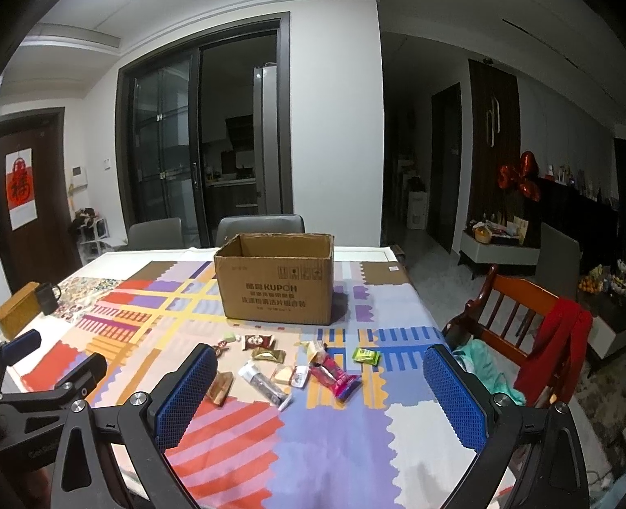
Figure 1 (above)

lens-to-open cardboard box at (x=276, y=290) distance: 1.6 feet.
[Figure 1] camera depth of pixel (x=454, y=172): 8.4 feet.
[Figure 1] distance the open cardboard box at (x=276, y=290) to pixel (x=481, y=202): 8.4 feet.
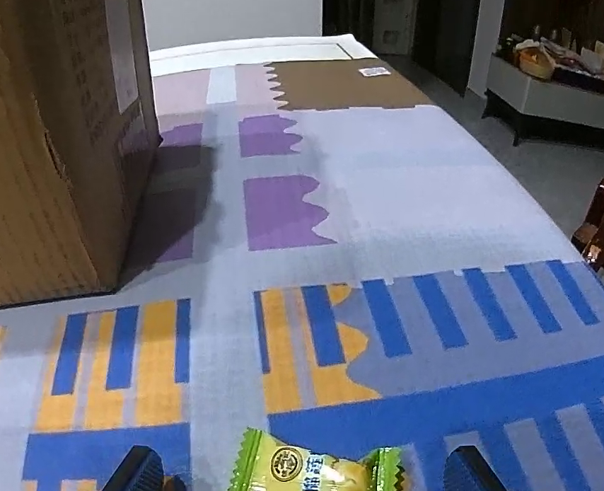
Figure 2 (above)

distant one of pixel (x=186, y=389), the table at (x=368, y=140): The table at (x=368, y=140).
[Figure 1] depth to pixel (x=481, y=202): 7.1 feet.
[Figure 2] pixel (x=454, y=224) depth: 0.7 feet.
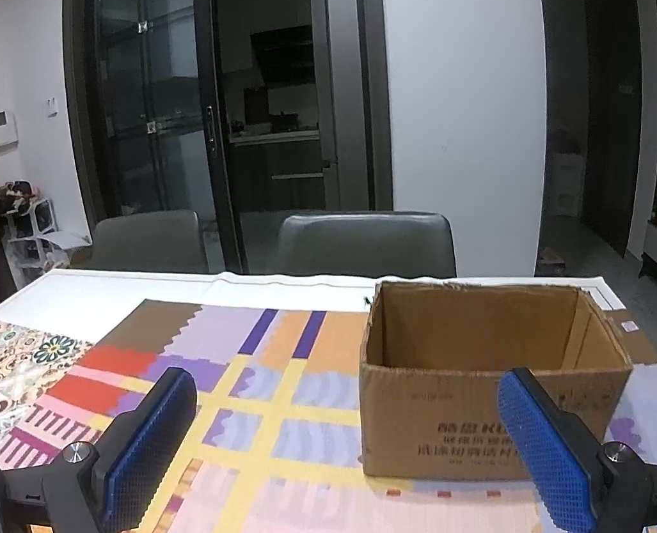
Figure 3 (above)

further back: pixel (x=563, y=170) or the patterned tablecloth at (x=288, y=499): Pixel (x=563, y=170).
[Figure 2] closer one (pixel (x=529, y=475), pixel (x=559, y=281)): Pixel (x=529, y=475).
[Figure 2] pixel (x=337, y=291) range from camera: 0.6 feet.
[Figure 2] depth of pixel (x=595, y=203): 1.2 feet.
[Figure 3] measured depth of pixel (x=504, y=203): 4.5 feet.
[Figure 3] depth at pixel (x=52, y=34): 4.6 feet.
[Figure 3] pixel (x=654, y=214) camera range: 6.0 feet.
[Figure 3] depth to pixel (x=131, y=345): 2.0 feet.
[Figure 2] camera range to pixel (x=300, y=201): 0.7 feet.
